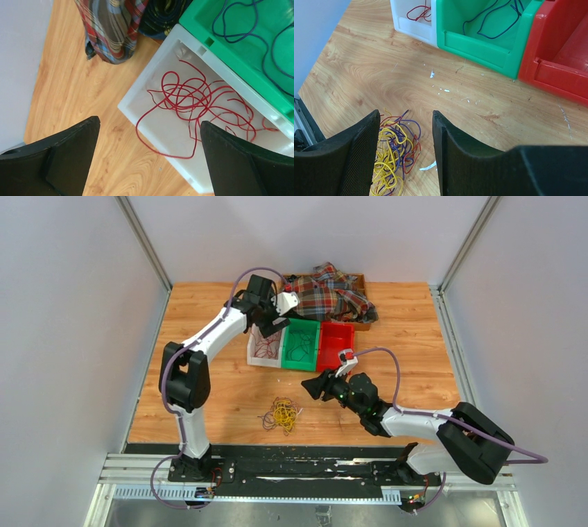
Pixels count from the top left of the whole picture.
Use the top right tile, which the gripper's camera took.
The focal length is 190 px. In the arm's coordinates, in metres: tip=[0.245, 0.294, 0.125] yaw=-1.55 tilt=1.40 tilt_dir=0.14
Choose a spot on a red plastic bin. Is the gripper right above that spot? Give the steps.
Red plastic bin: pixel (560, 70)
Where the gripper would land: (462, 142)
Offset right in the image: about 0.113 m
Offset up in the image: about 0.036 m
Image right, in the arm's axes = (cos(yaw), sin(yaw)) = (cos(-1.55), sin(-1.55)) = (0.021, -1.000)
Image up, in the arm's axes = (-sin(yaw), cos(yaw)) = (1.000, 0.021)
Move = offset right * image right + offset up * image up = 0.113 * (0.021, -1.000) + 0.036 * (1.000, 0.021) = (0.038, -0.112) m
Target = tip + move = (0.245, 0.294) + (0.038, -0.112) = (0.283, 0.182) m
Length of the move = sqrt(0.038^2 + (-0.112)^2) = 0.118 m
Lined up (within 0.02 m)? 0.118 >= 0.02, so no
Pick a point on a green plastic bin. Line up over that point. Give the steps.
Green plastic bin: pixel (478, 45)
Where the gripper would land: (462, 142)
Offset right in the image: about 0.053 m
Offset up in the image: about 0.095 m
Image right, in the arm's axes = (cos(yaw), sin(yaw)) = (cos(-1.55), sin(-1.55)) = (0.021, -1.000)
Image up, in the arm's axes = (-sin(yaw), cos(yaw)) = (1.000, 0.021)
Move = offset right * image right + offset up * image up = 0.053 * (0.021, -1.000) + 0.095 * (1.000, 0.021) = (0.096, -0.051) m
Target = tip + move = (0.245, 0.294) + (0.096, -0.051) = (0.341, 0.243) m
Length of the move = sqrt(0.096^2 + (-0.051)^2) = 0.109 m
Lined up before moving (within 0.02 m)? 0.109 >= 0.02, so no
